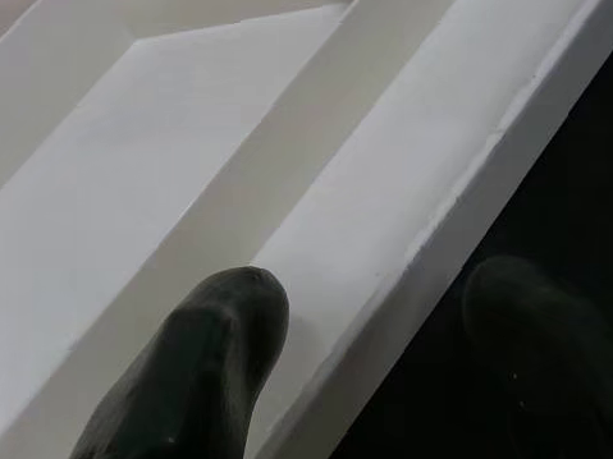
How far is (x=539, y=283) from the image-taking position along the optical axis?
0.269 ft

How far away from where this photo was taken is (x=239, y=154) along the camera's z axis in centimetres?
13.5

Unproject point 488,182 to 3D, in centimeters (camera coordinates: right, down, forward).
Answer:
(4.0, -1.0, 11.2)

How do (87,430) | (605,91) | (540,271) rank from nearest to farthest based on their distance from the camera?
(87,430)
(540,271)
(605,91)

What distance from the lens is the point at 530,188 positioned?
12.2cm

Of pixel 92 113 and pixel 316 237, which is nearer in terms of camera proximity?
pixel 316 237

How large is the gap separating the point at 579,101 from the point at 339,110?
0.063 m

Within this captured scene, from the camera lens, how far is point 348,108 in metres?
0.154

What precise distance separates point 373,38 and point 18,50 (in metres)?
0.153

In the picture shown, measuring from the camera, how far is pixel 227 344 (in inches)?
2.78

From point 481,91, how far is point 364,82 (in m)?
0.034

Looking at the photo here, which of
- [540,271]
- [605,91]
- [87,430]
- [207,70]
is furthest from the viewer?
[207,70]

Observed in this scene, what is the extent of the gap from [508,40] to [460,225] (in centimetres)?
7.2

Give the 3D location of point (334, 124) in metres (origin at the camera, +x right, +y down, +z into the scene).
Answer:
(0.008, -0.030, 0.152)

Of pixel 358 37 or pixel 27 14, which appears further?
pixel 27 14

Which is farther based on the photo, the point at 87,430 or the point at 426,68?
the point at 426,68

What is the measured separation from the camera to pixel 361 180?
146mm

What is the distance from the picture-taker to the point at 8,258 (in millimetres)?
201

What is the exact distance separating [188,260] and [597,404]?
95 millimetres

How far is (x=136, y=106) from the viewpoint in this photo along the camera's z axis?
22.5cm

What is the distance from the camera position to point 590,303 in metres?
0.077

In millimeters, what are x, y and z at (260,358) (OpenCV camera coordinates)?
(-7, 21, 83)

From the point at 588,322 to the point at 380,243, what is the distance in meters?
0.063
